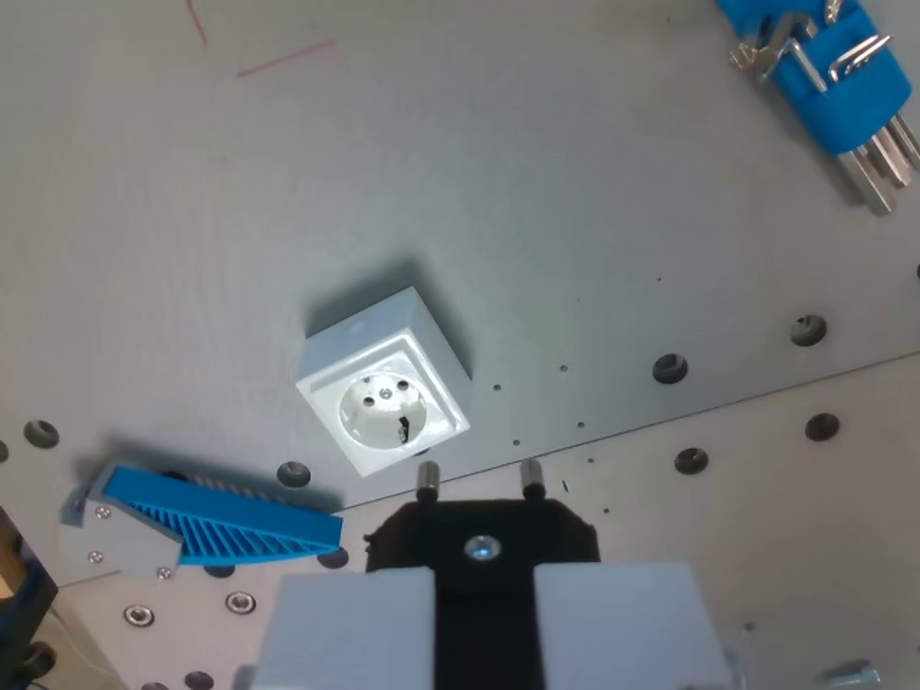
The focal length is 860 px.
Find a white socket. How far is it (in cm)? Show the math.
Location: (384, 381)
Edges: (350, 317), (418, 452)
Size in the image = √((418 - 350)² + (452 - 317)²) = 151 px
Real size ≈ 7.4 cm
Depth = focal length · real size / size in the image = 860 · 7.4 / 151 = 42.1 cm
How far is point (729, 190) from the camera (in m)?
0.406
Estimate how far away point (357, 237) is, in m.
0.412
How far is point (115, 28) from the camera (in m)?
0.365
